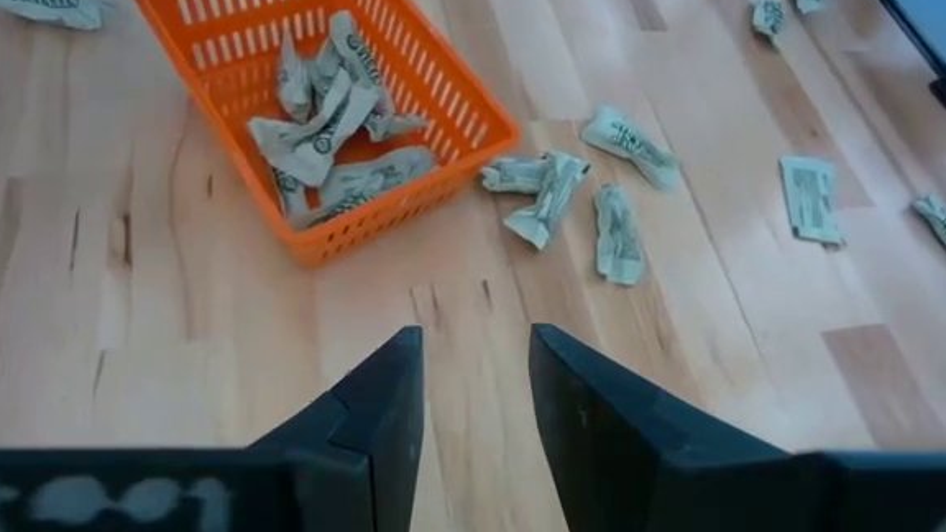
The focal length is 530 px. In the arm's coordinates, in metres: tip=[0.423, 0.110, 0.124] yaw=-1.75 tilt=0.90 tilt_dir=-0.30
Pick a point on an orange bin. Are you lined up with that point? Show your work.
Orange bin: at (220, 5)
Going straight down, the gripper lands at: (414, 462)
Gap right in the image ≈ -0.105 m
Gap up in the image ≈ 0.197 m
Image right, in the arm's axes = (cos(yaw), sin(yaw)) = (cos(-1.75), sin(-1.75)) = (-0.178, -0.984)
Image up, in the arm's axes = (-sin(yaw), cos(yaw)) = (0.984, -0.178)
Move = gap right × image right + gap up × image up = -0.105 × (-0.178, -0.984) + 0.197 × (0.984, -0.178) = (0.213, 0.068) m
Goal = tip + move = (0.423, 0.110) + (0.213, 0.068) = (0.636, 0.178) m
Length of the move = √(0.213² + 0.068²) = 0.224 m
Lined up (within 0.02 m)? 0.224 ≥ 0.02, so no
